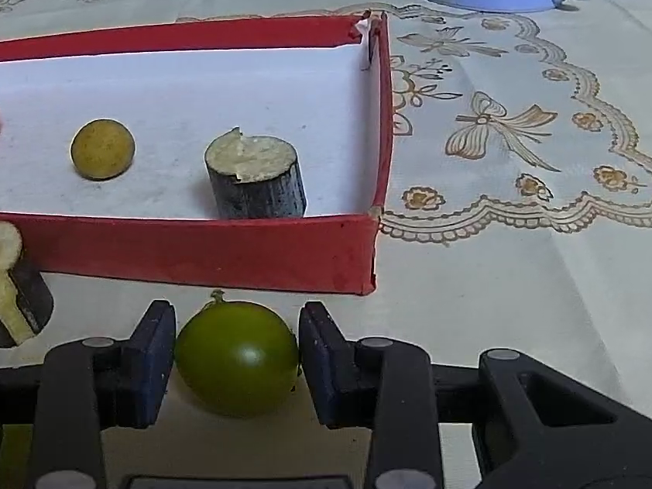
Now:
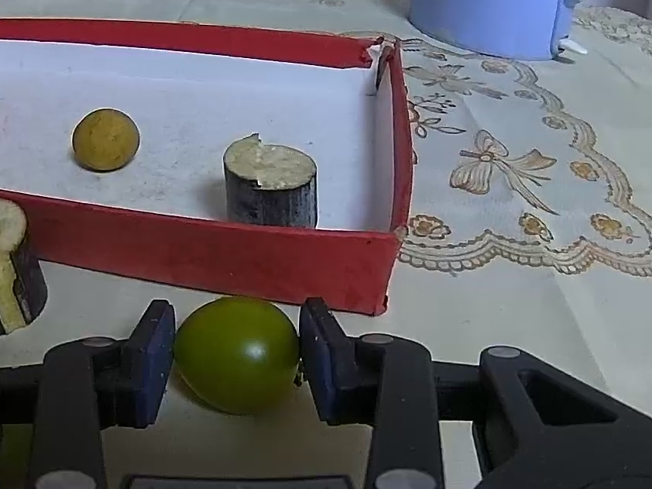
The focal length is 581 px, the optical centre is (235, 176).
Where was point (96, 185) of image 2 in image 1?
[97, 193]
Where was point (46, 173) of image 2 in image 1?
[50, 187]
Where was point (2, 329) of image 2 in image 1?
[13, 341]
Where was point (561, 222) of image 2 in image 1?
[562, 179]
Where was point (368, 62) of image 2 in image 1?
[357, 37]
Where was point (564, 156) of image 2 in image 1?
[566, 109]
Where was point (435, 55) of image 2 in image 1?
[433, 19]
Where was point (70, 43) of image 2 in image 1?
[69, 57]
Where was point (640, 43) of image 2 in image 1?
out of view
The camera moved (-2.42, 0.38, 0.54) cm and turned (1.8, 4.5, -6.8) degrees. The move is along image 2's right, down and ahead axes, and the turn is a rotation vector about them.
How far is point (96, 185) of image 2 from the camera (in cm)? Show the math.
Same point in image 1: (97, 193)
Lens distortion: small
Without the rotation = (97, 193) rotated by (-1.8, -4.5, 6.8) degrees = (46, 192)
Shift in x = 46 − 96 = -50 px
Pixels from centre = 46 − 235 = -189 px
Depth = (focal length × move right − pixels from centre × move ahead) ÷ shift = (581 × (-2.42) − (-189) × 0.54) ÷ (-50) = (-1406.02 − (-102.06)) ÷ (-50) = -1303.96 ÷ (-50) = 26.1 cm
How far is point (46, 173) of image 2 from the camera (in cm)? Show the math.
Same point in image 1: (50, 187)
Lens distortion: too large to triangulate
Depth by eye ≈ 26.4 cm
